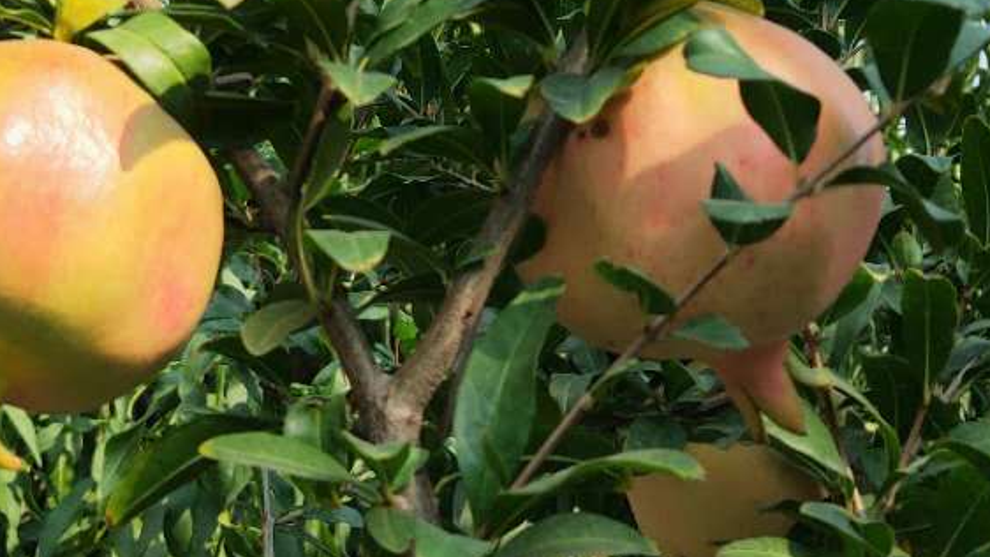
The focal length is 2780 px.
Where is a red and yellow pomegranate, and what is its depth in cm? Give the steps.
Location: (672, 231)
Opposite edges: (605, 346), (825, 57)
Size in pixels = sqrt((825 - 605)**2 + (346 - 57)**2) = 363 px
Physical size ~ 8.3 cm
Distance = focal length * physical size / size in pixels = 2780 * 8.3 / 363 = 63.6 cm
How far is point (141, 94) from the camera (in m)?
0.620
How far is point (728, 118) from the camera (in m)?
0.634
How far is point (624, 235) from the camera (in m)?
0.629
